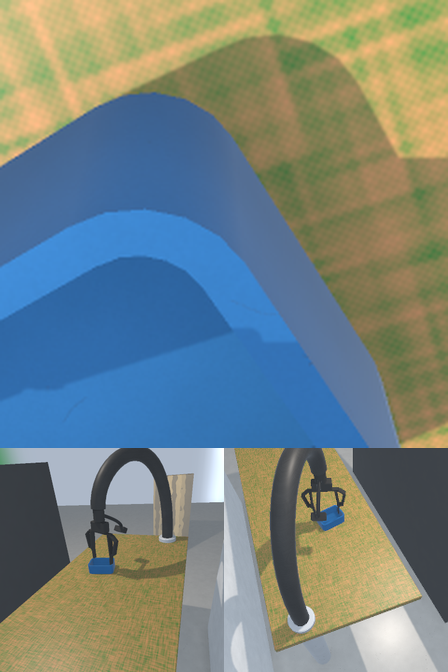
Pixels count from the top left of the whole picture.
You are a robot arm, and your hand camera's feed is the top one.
Of the two, pixel (x=1, y=210) and pixel (x=340, y=296), the one nearest the camera is pixel (x=1, y=210).
From the lens, pixel (x=42, y=82) is about 5.7 inches away.
Pixel (x=369, y=172) appears at a camera distance of 6.0 inches.
Seen from the camera, pixel (x=335, y=172) lies at a depth of 6.0 inches.
The estimated depth of pixel (x=241, y=412) from the camera is 6.6 inches.
Straight-line distance, pixel (x=369, y=172) to pixel (x=1, y=210): 2.2 inches.
